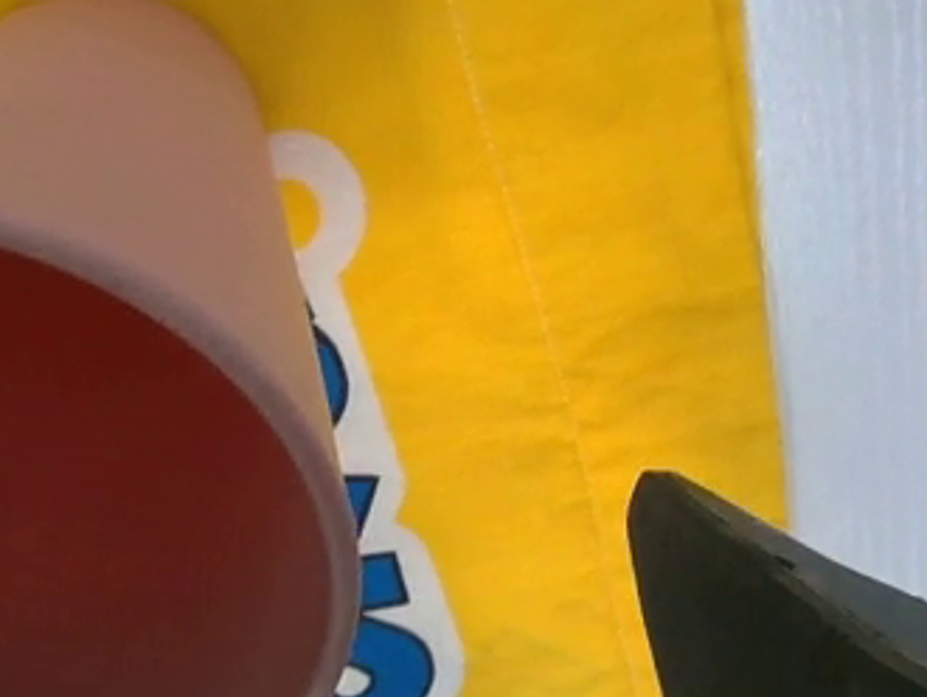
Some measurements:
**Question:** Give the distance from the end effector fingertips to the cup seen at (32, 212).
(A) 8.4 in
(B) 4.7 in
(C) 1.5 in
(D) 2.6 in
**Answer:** D

